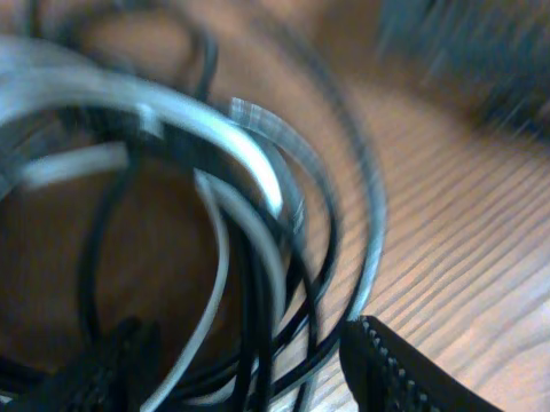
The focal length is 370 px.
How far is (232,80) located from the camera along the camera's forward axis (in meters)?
0.15

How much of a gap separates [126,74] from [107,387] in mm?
110

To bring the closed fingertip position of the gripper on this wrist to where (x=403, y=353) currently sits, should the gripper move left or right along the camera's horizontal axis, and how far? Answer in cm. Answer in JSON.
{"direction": "right", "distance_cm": 3.2}

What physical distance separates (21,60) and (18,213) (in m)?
0.06

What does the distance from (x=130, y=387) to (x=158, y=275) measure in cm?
4.5

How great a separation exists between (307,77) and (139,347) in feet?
0.41

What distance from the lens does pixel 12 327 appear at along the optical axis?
106 mm

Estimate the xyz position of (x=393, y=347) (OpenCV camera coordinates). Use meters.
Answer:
(0.024, 0.029, 0.078)

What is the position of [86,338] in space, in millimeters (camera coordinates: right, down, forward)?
(-59, 41, 112)

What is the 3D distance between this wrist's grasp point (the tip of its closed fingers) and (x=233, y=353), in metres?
0.04

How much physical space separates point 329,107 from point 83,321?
126 mm

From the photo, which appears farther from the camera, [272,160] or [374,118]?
[374,118]

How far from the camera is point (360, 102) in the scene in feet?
0.56

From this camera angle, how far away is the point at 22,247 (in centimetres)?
11.2

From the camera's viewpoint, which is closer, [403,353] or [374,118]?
[403,353]

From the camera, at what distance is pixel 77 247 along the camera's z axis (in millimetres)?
117

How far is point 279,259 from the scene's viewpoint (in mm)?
132

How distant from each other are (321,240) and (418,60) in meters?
0.11

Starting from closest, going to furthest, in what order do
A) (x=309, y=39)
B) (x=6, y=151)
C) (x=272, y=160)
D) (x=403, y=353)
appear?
(x=403, y=353), (x=6, y=151), (x=272, y=160), (x=309, y=39)

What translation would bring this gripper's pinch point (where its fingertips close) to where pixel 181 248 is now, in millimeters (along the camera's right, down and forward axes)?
(-26, -19, 33)

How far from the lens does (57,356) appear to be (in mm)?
109

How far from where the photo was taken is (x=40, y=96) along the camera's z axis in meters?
0.12

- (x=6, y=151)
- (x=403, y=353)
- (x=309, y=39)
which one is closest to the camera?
(x=403, y=353)

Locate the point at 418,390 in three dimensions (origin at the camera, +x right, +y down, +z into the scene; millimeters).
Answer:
(25, 32, 65)

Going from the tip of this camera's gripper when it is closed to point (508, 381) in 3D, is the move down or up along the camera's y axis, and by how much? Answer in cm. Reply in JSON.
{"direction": "down", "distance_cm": 3.9}

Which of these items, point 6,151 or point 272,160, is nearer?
point 6,151

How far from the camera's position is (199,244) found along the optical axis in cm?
13.1
